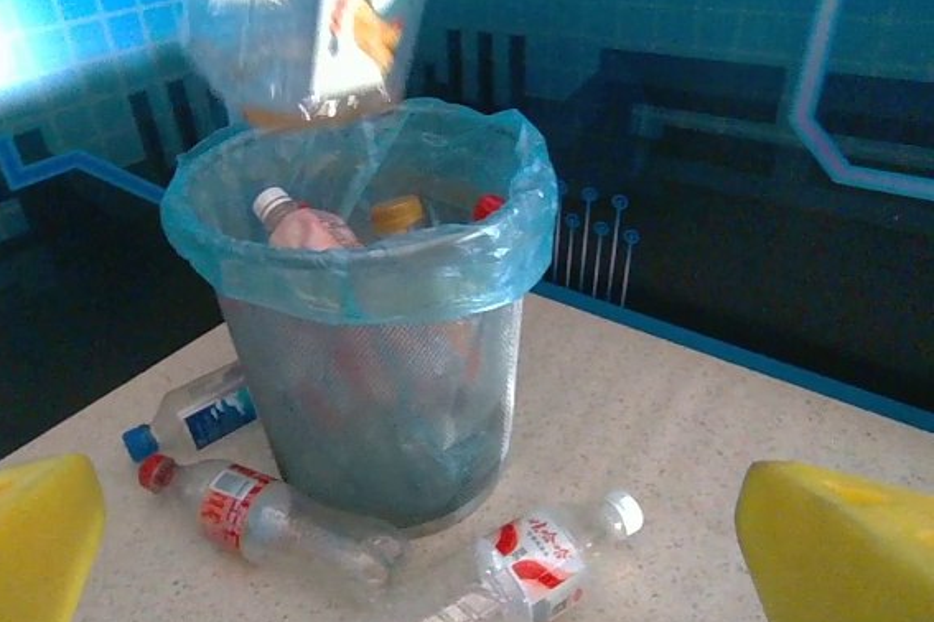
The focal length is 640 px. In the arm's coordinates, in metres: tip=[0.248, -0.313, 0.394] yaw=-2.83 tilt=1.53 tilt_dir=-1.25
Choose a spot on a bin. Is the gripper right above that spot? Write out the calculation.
Bin: pixel (358, 280)
Where the gripper would land: below the image
Gap right in the image ≈ -0.037 m
Gap up in the image ≈ 0.233 m
Image right, in the arm's axes = (cos(yaw), sin(yaw)) = (cos(-2.83), sin(-2.83)) = (-0.952, -0.307)
Image up, in the arm's axes = (-sin(yaw), cos(yaw)) = (0.307, -0.952)
Move = gap right × image right + gap up × image up = -0.037 × (-0.952, -0.307) + 0.233 × (0.307, -0.952) = (0.107, -0.210) m
New position = tip + move = (0.248, -0.313) + (0.107, -0.210) = (0.355, -0.523) m
Length of the move = √(0.107² + (-0.210)²) = 0.236 m
Lined up (within 0.02 m)? 0.236 ≥ 0.02, so no
